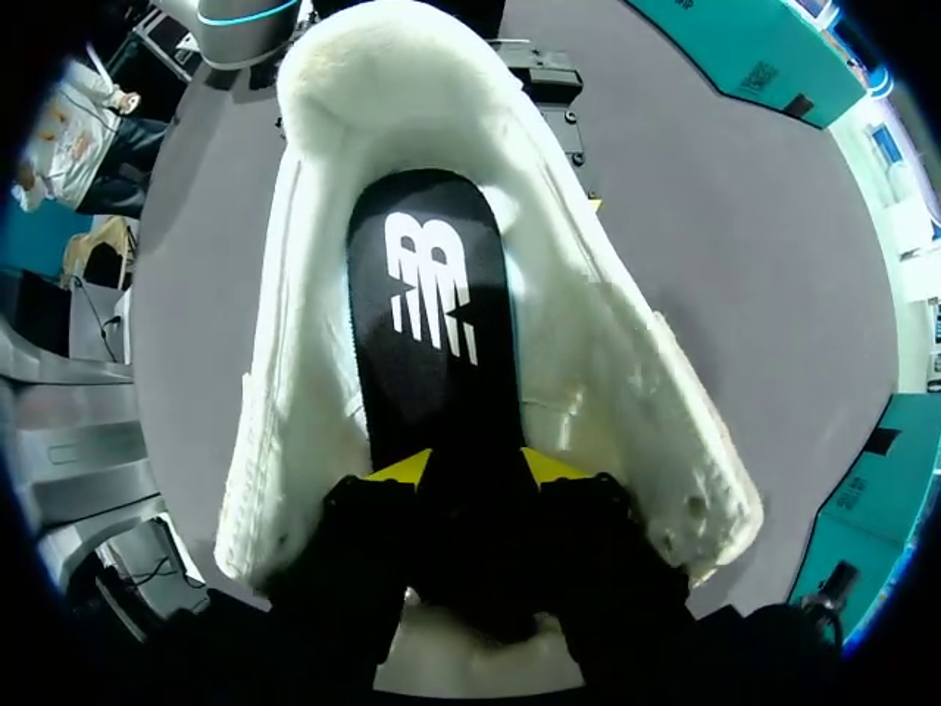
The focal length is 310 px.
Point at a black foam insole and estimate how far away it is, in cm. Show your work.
Position in the image: (430, 294)
Endpoints: (353, 325), (509, 303)
Apparent size = √((509 − 353)² + (325 − 303)²) = 158 px
Real size ≈ 5.5 cm
Distance from the camera = focal length × real size / apparent size = 310 × 5.5 / 158 = 10.8 cm
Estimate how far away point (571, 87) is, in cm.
9.3
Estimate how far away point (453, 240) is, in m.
0.106
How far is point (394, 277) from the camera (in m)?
0.104
